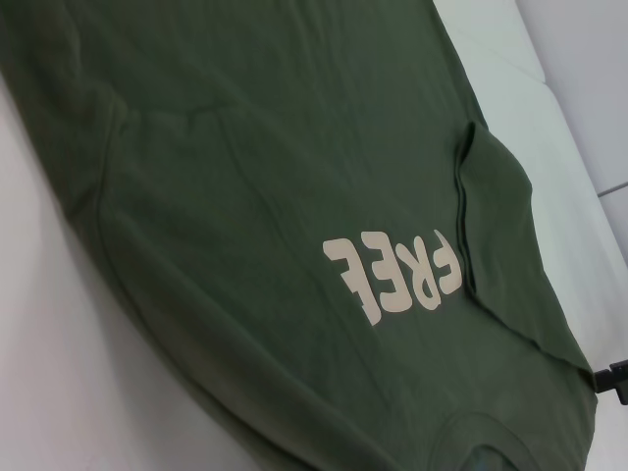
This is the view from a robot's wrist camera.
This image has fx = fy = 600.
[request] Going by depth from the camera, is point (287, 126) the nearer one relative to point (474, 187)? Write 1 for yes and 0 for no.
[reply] 1
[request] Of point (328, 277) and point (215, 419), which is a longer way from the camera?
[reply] point (328, 277)
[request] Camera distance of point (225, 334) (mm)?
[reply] 251 mm
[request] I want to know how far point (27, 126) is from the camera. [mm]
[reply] 229 mm
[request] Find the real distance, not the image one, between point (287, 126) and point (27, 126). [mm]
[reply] 161 mm
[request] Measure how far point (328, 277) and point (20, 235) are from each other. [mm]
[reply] 164 mm
